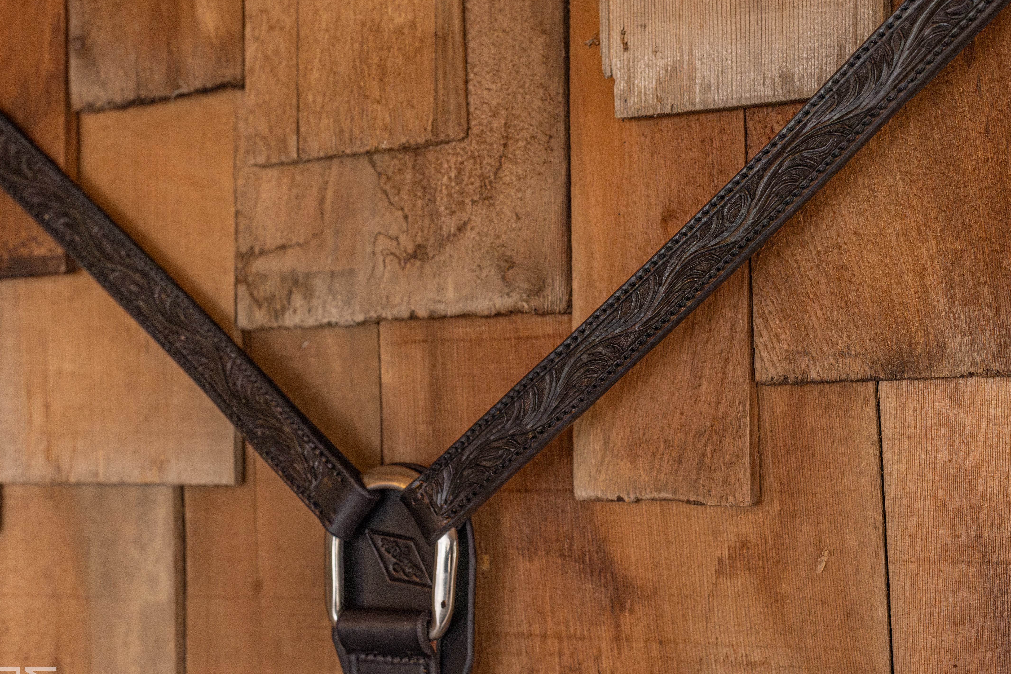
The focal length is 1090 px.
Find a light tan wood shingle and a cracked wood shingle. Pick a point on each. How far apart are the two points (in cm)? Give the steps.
Light tan wood shingle: at (613, 250), depth ≈ 42.8 cm
Cracked wood shingle: at (429, 194), depth ≈ 45.1 cm
Gap across the image ≈ 7.9 cm
Depth gap = 45.1 − 42.8 = 2.3 cm
Straight-line distance = √(gap across the image² + depth gap²) = √(7.9² + 2.3²) = 8.2 cm
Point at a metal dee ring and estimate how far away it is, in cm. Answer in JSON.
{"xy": [440, 558], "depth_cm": 42.6}
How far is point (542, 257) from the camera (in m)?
0.437
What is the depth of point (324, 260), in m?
0.463
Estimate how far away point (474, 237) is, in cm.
44.5
